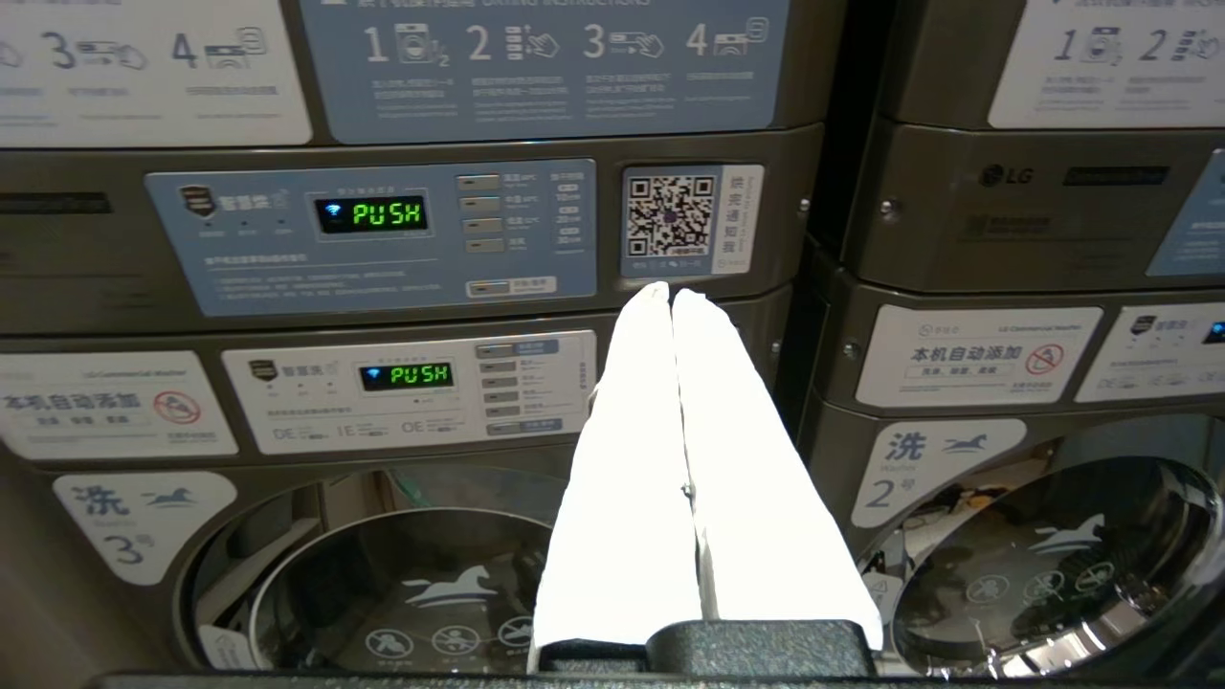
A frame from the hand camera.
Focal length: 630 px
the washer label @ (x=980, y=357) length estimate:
194 millimeters
